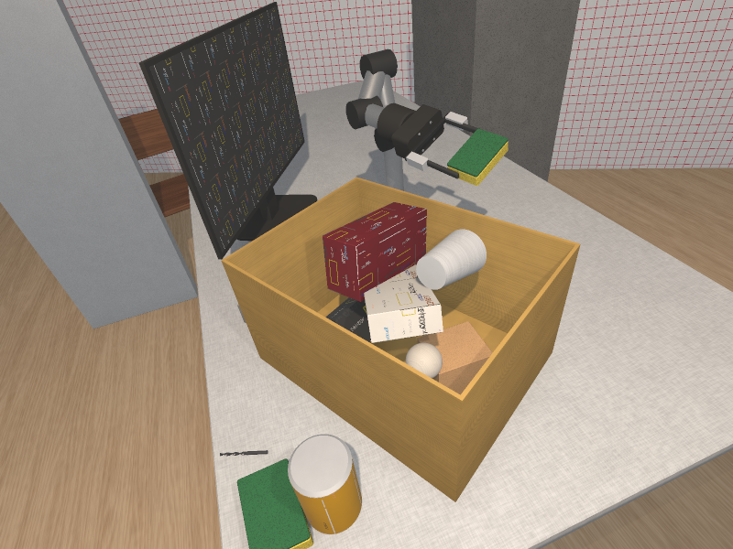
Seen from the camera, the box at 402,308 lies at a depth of 53.8cm.
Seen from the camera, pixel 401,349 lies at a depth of 73.7cm.
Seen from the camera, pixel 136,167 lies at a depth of 189.6cm.
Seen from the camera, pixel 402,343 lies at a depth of 74.6cm.
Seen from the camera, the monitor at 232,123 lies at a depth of 87.9cm.
